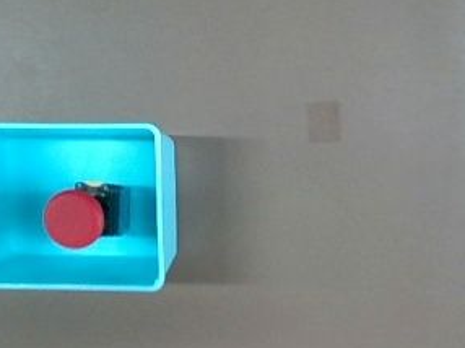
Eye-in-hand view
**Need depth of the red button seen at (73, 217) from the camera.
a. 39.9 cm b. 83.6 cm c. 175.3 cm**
a

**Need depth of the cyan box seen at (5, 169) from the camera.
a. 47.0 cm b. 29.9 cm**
a

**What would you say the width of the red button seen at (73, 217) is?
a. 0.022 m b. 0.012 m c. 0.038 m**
c

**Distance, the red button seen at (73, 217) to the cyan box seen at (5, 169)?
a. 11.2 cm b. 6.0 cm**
a

